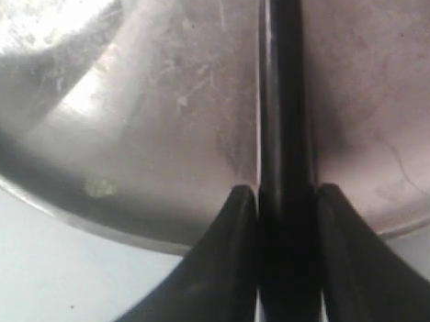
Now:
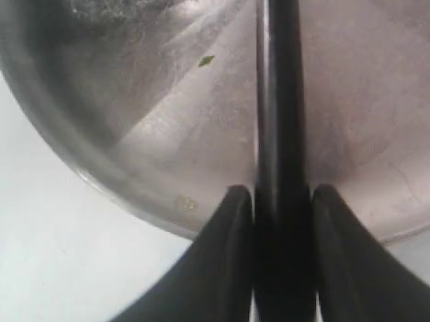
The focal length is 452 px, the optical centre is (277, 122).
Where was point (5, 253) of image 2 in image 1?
out of view
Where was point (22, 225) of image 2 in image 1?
out of view
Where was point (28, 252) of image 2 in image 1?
out of view
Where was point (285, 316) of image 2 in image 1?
on the gripper
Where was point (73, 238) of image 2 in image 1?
out of view
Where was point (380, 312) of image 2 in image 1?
on the gripper
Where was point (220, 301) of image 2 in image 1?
on the gripper
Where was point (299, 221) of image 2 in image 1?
on the gripper
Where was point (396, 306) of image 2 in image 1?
on the gripper
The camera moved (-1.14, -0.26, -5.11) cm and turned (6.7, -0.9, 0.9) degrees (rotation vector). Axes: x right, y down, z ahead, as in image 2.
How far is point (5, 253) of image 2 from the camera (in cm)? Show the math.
Same point in image 1: out of view, so can't triangulate
Depth ≈ 21.0 cm
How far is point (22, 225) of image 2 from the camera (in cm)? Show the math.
Same point in image 1: out of view, so can't triangulate
Depth ≈ 21.1 cm
